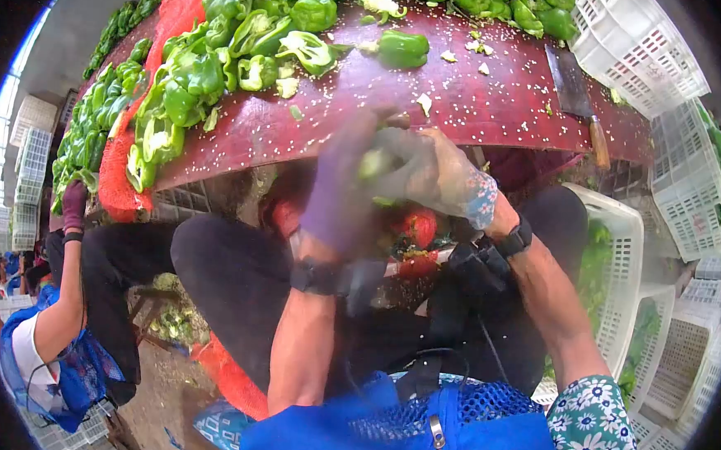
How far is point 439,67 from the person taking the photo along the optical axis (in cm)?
32.9

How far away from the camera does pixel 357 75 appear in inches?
13.56

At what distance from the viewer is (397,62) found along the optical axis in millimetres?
330

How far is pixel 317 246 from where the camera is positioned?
0.803 feet

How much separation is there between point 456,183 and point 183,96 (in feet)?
1.372

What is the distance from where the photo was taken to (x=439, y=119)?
324 mm

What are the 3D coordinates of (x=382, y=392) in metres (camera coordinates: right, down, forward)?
(0.028, 0.209, 0.267)

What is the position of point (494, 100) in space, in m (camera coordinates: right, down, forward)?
(0.206, -0.195, 0.317)

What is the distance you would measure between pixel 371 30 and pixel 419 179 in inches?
13.24

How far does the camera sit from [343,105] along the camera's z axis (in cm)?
34.4

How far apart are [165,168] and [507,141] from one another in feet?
1.941

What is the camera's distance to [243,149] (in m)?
0.357

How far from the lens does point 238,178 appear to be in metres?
0.707

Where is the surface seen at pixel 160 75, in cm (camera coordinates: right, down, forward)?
(-43.1, -33.0, 34.4)

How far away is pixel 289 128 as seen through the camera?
13.84 inches

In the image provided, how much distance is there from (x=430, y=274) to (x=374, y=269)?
13.5cm
